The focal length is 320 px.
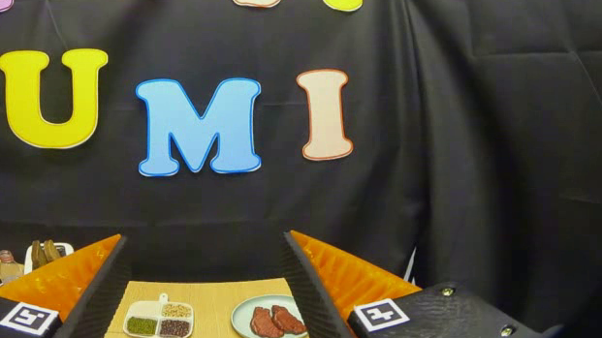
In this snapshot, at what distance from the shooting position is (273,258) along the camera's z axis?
3.160 feet

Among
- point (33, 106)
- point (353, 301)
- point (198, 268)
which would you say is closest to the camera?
point (353, 301)

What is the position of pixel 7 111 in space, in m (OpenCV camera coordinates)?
(-0.779, -0.137, 0.550)

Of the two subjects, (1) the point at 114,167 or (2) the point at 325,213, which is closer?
(1) the point at 114,167

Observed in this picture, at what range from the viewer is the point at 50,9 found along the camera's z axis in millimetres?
542

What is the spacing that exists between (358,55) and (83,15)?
33.95 inches

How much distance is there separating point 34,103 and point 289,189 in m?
0.79

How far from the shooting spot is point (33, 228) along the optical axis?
2.140 ft

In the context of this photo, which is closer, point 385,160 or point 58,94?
point 58,94

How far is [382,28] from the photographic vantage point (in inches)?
38.57

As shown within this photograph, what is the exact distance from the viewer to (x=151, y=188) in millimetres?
781

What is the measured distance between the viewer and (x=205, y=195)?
846 millimetres

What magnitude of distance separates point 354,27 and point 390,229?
2.502 ft

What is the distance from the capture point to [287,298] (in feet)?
2.41

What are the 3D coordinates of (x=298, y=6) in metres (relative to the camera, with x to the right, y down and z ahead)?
(0.021, -0.569, 0.862)

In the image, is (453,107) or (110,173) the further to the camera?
(453,107)

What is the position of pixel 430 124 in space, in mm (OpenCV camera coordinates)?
(427, -136, 942)

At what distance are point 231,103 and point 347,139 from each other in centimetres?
38.8

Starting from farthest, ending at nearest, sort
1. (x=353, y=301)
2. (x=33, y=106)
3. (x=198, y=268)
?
(x=198, y=268)
(x=33, y=106)
(x=353, y=301)

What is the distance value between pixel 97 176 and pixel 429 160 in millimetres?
985

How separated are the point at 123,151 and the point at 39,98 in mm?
298

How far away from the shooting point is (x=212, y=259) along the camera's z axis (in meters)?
0.89

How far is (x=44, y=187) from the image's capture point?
648 mm
